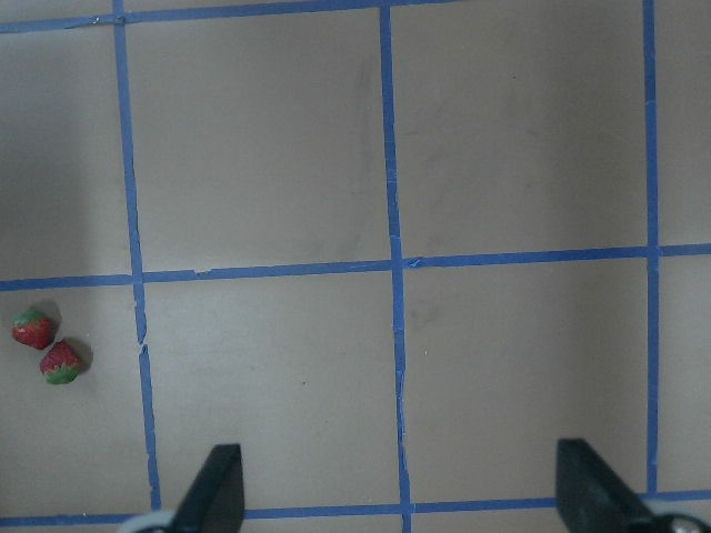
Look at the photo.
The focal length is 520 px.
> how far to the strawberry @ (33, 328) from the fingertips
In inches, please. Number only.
16.9
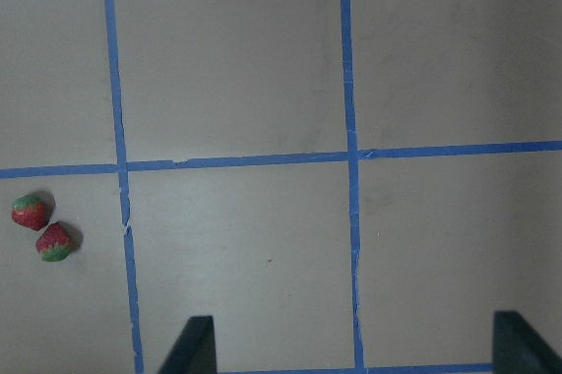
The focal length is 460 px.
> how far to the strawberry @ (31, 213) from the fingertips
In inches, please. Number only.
17.0
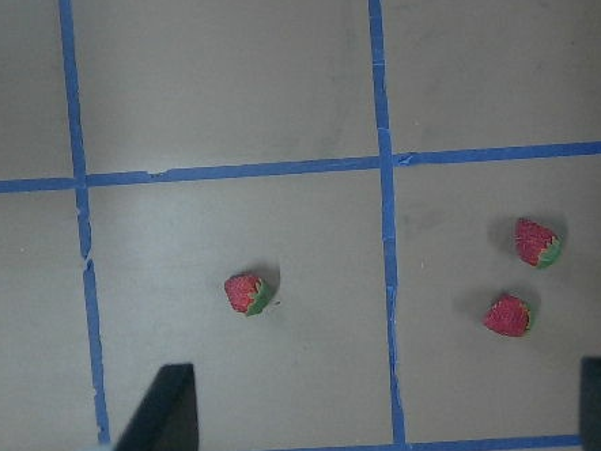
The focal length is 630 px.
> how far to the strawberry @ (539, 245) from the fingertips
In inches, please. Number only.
13.4
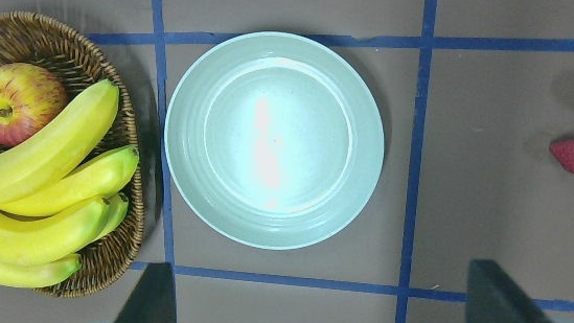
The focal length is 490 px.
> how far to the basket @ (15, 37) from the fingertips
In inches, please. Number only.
16.3
